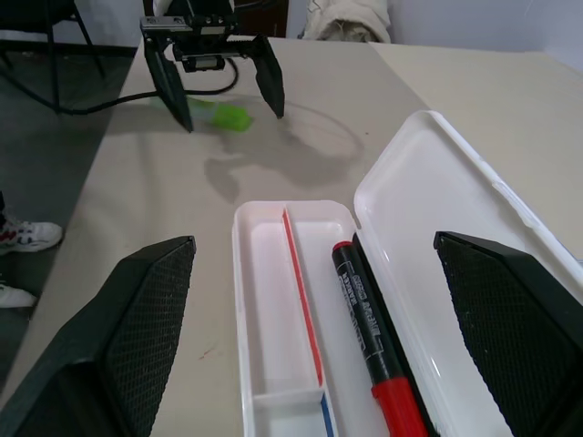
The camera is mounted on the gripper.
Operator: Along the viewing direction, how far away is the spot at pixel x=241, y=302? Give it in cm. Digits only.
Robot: 21
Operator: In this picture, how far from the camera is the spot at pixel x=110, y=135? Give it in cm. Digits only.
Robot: 34
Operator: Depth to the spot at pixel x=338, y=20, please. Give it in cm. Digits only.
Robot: 102
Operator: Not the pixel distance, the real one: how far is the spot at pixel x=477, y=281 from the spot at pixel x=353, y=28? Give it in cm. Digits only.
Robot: 113
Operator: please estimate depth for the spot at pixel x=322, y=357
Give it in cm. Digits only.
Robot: 20
